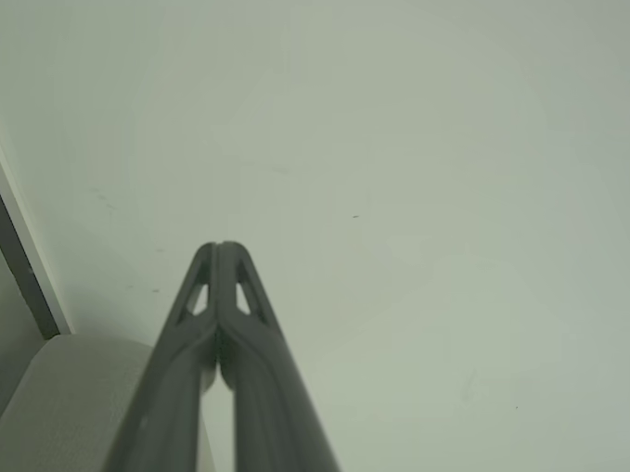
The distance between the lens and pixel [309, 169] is 0.648 m.
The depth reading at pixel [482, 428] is 0.966 m.
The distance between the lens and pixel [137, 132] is 0.586 m.
